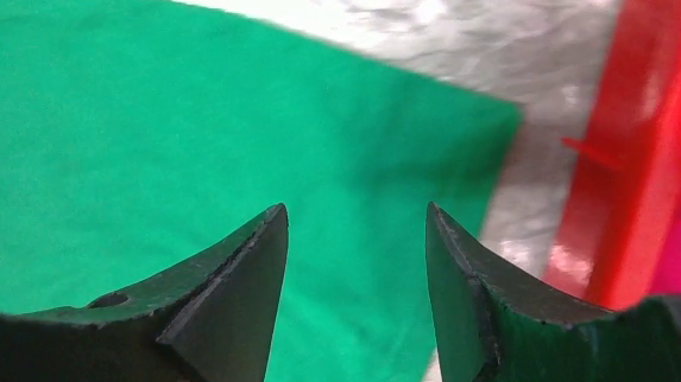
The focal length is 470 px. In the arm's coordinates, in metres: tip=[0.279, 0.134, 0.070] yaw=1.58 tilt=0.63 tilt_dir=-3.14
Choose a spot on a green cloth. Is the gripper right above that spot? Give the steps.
Green cloth: at (149, 121)
Spot straight below the gripper: (359, 167)
Offset right in the image ≈ -0.090 m
Offset up in the image ≈ 0.021 m
Image right, in the arm's axes = (cos(yaw), sin(yaw)) = (cos(1.58), sin(1.58)) = (-0.009, 1.000)
Image up, in the arm's axes = (-sin(yaw), cos(yaw)) = (-1.000, -0.009)
Move = offset right * image right + offset up * image up = -0.090 * (-0.009, 1.000) + 0.021 * (-1.000, -0.009) = (-0.020, -0.090) m
Target = tip + move = (0.279, 0.134) + (-0.020, -0.090) = (0.259, 0.044) m
Distance to move = sqrt((-0.020)^2 + (-0.090)^2) = 0.092 m
Lined up (within 0.02 m)? 0.092 >= 0.02, so no
